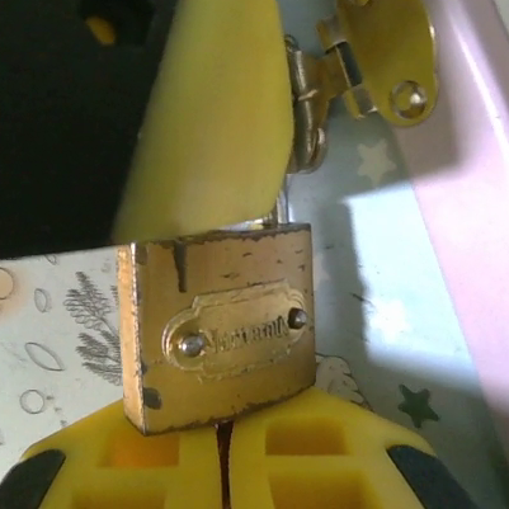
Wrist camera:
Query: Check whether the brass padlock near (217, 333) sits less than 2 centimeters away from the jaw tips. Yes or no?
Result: No.
